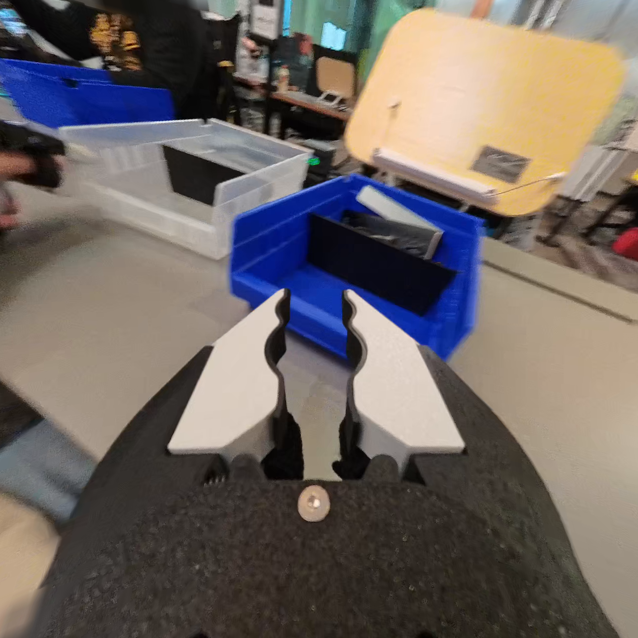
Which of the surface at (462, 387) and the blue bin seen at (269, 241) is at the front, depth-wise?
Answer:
the surface at (462, 387)
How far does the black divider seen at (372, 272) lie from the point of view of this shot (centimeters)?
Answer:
35.0cm
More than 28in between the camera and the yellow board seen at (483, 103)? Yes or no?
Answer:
no
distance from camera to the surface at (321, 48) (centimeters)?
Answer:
222.9cm
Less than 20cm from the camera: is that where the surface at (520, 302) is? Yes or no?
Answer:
no
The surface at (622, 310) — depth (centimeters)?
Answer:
50.1cm
